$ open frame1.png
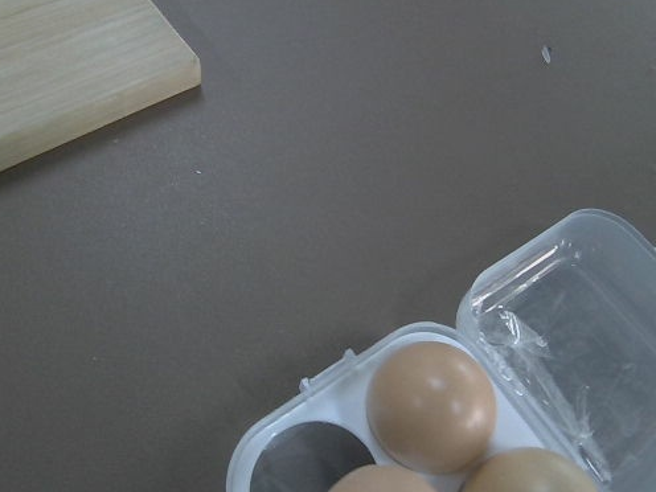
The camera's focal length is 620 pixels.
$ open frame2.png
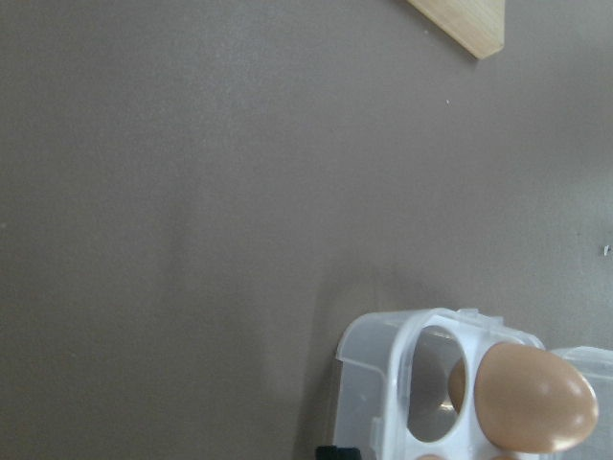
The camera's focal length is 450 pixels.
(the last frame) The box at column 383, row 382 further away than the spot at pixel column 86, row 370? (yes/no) yes
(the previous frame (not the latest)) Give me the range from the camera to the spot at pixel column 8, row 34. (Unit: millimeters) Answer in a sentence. Along the camera's viewing axis, the spot at pixel column 8, row 34 is 276mm out.
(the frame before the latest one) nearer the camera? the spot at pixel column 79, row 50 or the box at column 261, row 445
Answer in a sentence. Of the spot at pixel column 79, row 50 and the box at column 261, row 445, the lower depth value goes to the box at column 261, row 445.
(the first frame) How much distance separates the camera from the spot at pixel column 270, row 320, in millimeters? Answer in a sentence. The camera sees the spot at pixel column 270, row 320 at a depth of 252mm.
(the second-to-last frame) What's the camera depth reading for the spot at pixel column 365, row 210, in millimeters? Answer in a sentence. The spot at pixel column 365, row 210 sits 285mm from the camera.
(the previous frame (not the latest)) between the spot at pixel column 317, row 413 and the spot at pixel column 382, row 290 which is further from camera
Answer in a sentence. Comparing the spot at pixel column 382, row 290 and the spot at pixel column 317, row 413, the more distant object is the spot at pixel column 382, row 290.
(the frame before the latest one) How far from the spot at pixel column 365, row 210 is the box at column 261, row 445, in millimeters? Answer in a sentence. The segment joining the box at column 261, row 445 and the spot at pixel column 365, row 210 has a length of 125mm.
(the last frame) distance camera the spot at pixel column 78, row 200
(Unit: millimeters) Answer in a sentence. The spot at pixel column 78, row 200 sits 131mm from the camera.
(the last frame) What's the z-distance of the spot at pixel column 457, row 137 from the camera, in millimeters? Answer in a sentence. Along the camera's viewing axis, the spot at pixel column 457, row 137 is 254mm out.
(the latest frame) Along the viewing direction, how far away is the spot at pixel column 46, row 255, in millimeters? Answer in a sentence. From the lens, the spot at pixel column 46, row 255 is about 124mm away.
